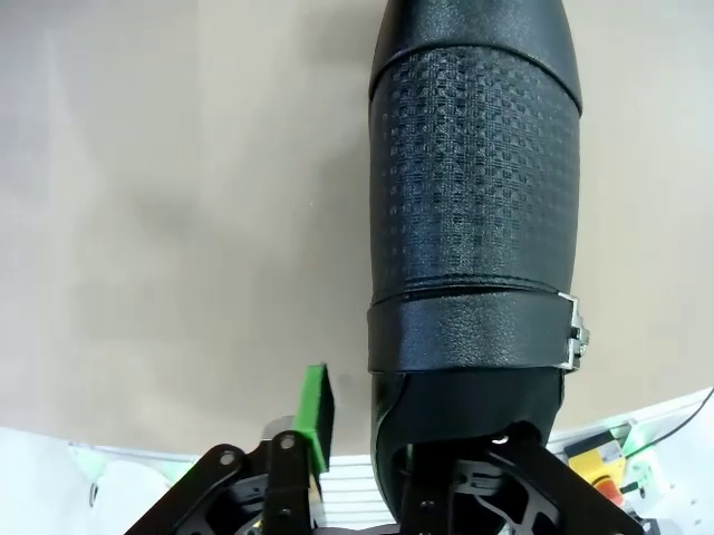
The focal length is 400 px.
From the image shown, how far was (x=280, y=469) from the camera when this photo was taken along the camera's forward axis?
0.299 ft

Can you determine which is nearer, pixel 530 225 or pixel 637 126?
pixel 530 225

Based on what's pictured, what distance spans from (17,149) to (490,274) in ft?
0.783

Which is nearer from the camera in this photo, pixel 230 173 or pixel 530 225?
pixel 530 225

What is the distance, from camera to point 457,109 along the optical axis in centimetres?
10.7

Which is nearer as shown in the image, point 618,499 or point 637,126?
point 637,126

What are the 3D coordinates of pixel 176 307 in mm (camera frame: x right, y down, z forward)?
(-97, 18, 202)

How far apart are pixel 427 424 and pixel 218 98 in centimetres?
14.8

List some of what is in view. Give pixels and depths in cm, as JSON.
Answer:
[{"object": "shoe", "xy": [473, 223], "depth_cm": 10.7}]

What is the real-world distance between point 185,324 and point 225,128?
0.354 ft

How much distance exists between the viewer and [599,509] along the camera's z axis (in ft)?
0.219

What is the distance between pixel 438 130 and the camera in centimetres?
10.9

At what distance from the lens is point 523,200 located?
4.25 inches

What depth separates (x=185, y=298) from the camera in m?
0.199

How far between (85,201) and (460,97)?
18.3cm

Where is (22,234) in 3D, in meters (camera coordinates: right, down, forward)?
(-0.199, -0.023, 0.181)

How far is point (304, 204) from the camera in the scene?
0.177 meters

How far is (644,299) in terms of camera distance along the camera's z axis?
200 millimetres
